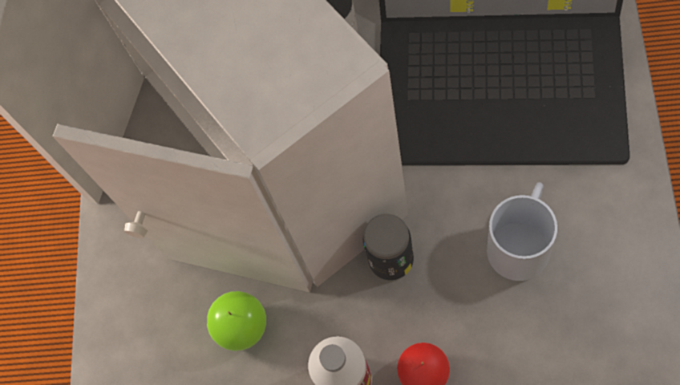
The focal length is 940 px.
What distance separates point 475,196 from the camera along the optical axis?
1.305 meters

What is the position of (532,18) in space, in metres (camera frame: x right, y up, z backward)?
(0.283, 0.256, -1.383)

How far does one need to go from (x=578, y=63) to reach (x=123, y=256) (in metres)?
0.702

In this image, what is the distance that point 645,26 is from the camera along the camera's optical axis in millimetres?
2127

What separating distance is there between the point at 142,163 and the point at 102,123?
408mm

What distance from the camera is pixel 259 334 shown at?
1.224 m

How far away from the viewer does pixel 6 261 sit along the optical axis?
2.092 meters

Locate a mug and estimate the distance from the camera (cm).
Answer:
(521, 236), 127.2 cm

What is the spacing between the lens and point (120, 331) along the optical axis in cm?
129.1

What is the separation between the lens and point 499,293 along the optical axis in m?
1.251

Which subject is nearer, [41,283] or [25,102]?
[25,102]

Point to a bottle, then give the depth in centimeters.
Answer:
[338,363], 108.9 centimeters

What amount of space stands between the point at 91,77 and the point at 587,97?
685 mm

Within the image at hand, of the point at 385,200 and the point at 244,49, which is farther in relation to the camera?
the point at 385,200

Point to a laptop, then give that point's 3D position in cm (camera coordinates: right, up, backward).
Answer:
(507, 81), at (23.9, 15.9, -134.9)

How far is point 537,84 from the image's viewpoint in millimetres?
1342

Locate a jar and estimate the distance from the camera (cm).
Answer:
[388, 246], 118.1 cm

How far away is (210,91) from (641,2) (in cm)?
149.7

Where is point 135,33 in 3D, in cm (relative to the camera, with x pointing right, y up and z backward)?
(-26.2, 20.5, -121.2)

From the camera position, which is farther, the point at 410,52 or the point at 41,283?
the point at 41,283

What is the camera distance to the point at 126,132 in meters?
1.404
